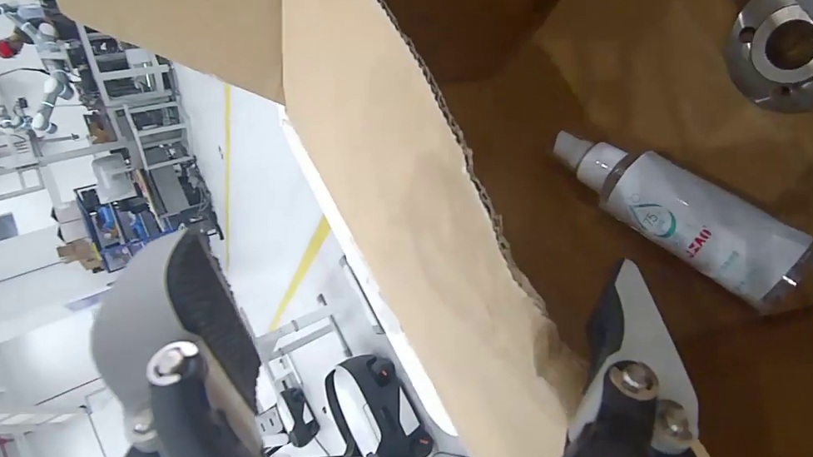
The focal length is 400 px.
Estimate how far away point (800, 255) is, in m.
0.164
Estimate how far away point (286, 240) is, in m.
3.060
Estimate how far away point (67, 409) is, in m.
6.016
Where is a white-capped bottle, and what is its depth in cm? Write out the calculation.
Pixel: (727, 238)
Edges: (659, 245), (696, 176)
Apparent size = sqrt((696 - 659)^2 + (245 - 176)^2) = 78 px
Real size: about 3.8 cm
Distance = focal length * real size / apparent size = 400 * 3.8 / 78 = 19.5 cm
